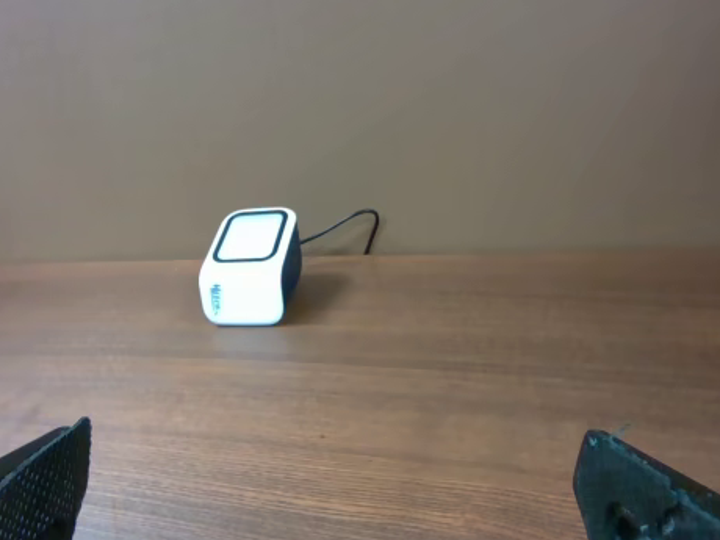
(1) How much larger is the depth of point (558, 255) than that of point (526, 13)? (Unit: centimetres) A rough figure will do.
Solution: about 9 centimeters
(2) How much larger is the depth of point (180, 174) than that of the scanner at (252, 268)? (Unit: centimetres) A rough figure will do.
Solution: about 15 centimeters
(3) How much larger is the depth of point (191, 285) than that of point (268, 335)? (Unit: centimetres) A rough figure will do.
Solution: about 13 centimeters
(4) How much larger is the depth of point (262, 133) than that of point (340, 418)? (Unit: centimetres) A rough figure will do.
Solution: about 23 centimeters
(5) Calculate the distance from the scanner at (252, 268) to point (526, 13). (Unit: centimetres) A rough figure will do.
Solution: about 37 centimeters
